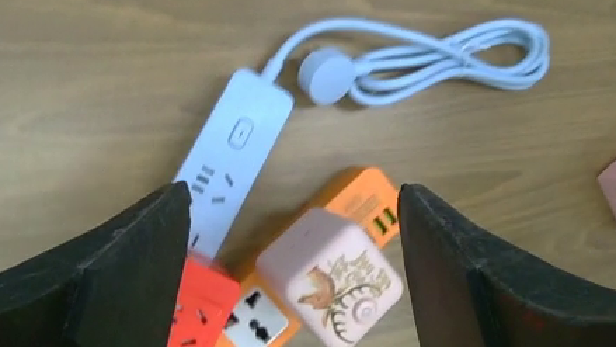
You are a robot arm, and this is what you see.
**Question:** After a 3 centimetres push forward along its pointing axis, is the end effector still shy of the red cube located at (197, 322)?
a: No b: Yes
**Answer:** a: No

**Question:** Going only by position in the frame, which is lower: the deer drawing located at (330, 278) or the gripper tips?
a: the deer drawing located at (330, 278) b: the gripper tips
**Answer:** a: the deer drawing located at (330, 278)

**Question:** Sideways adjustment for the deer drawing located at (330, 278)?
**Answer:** right 1.4 centimetres

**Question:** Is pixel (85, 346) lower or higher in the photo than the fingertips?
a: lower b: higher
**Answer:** a: lower

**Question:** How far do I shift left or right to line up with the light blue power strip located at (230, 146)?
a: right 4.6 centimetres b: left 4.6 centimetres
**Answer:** b: left 4.6 centimetres

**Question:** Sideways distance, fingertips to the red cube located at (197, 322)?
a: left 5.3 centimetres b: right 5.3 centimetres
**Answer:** a: left 5.3 centimetres

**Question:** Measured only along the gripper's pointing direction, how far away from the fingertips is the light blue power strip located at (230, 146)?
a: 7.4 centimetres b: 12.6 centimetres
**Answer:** b: 12.6 centimetres

